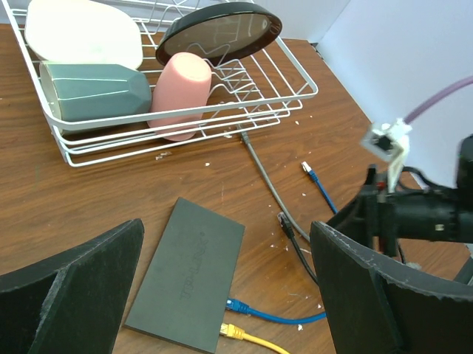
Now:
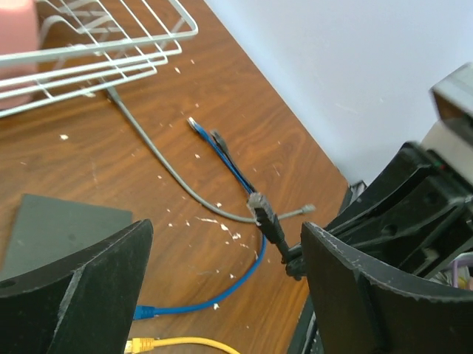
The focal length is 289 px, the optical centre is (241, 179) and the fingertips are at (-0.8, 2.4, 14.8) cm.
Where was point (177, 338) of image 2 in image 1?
[262, 339]
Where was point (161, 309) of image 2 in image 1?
[254, 310]
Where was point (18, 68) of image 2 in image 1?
[192, 116]
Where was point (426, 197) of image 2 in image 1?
out of view
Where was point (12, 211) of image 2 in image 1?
[170, 208]
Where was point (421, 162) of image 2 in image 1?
out of view
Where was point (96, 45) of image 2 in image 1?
[240, 102]
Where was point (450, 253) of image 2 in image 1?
out of view
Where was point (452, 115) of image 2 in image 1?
out of view
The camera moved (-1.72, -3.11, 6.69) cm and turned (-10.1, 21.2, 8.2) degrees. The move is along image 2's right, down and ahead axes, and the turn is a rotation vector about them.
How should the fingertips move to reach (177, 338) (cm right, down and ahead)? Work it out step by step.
In image 1: (262, 339)
Lens distortion: small
Without the rotation = (262, 339) rotated by (10.1, -21.2, -8.2) degrees = (174, 284)
Parallax in y = 284 − 338 = -54 px
Pixels from centre = 284 − 179 = 105 px
Depth = (focal length × move down − pixels from centre × move ahead) / parallax = (289 × (-3.11) − 105 × 6.69) / (-54) = (-898.79 − 702.45) / (-54) = -1601.24 / (-54) = 29.7 cm
Right of the camera ≈ -6.7 cm
Down from the camera ≈ 16.6 cm
From the fingertips = (right, down, depth) − fingertips = (-6.7, 16.6, 29.7) − (-0.8, 2.4, 14.8) = (-5.9, 14.2, 14.9) cm
Would closing now pinch that exact spot? no
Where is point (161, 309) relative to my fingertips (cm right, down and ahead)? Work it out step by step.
In image 1: (254, 310)
Lens distortion: small
Without the rotation = (254, 310) rotated by (10.1, -21.2, -8.2) degrees = (162, 261)
Parallax in y = 261 − 309 = -48 px
Pixels from centre = 261 − 179 = 82 px
Depth = (focal length × move down − pixels from centre × move ahead) / parallax = (289 × (-3.11) − 82 × 6.69) / (-48) = (-898.79 − 548.58) / (-48) = -1447.37 / (-48) = 30.2 cm
Right of the camera = (x − centre x) × depth / focal length = (161 − 241) × 30.2 / 289 = -8.4 cm
Down from the camera = (y − centre y) × depth / focal length = (309 − 179) × 30.2 / 289 = 13.6 cm
From the fingertips = (right, down, depth) − fingertips = (-8.4, 13.6, 30.2) − (-0.8, 2.4, 14.8) = (-7.6, 11.2, 15.4) cm
Would closing now pinch that exact spot? no
